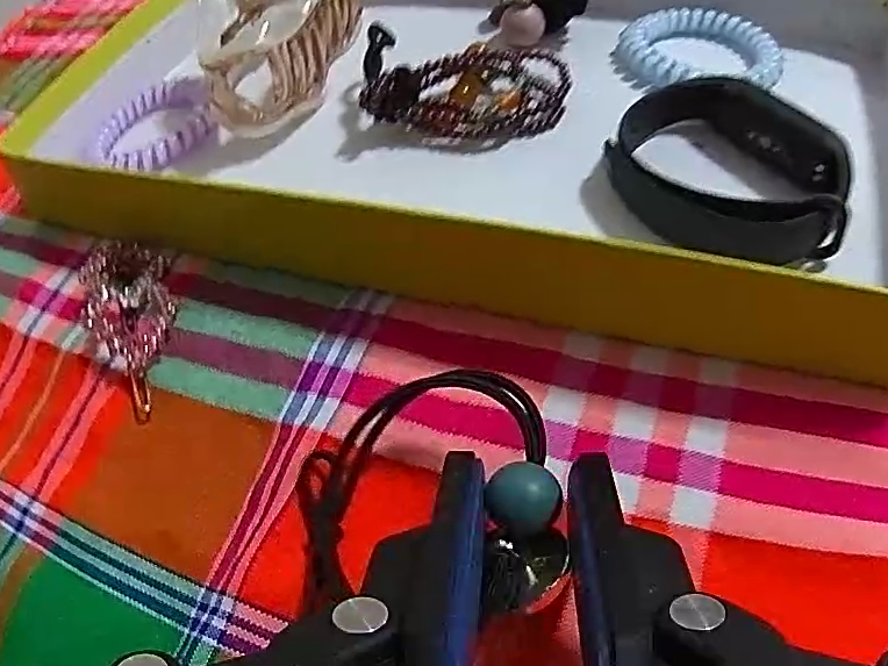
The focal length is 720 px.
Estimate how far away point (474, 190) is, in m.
0.194
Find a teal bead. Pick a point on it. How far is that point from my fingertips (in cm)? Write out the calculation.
Where the fingertips would meet: at (524, 495), depth ≈ 12.9 cm
Teal bead: at (521, 494), depth ≈ 11.4 cm
Forward = object depth − fingertip depth = 11.4 − 12.9 = -1.5 cm
Right of the fingertips ≈ -0.1 cm
Down from the fingertips ≈ -0.5 cm
Distance = √(forward² + right² + down²) = √((-1.5)² + (-0.1)² + (-0.5)²) = 1.6 cm
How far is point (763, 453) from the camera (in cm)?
14.1
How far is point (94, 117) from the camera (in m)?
0.226
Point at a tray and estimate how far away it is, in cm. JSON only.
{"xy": [521, 227], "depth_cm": 14.0}
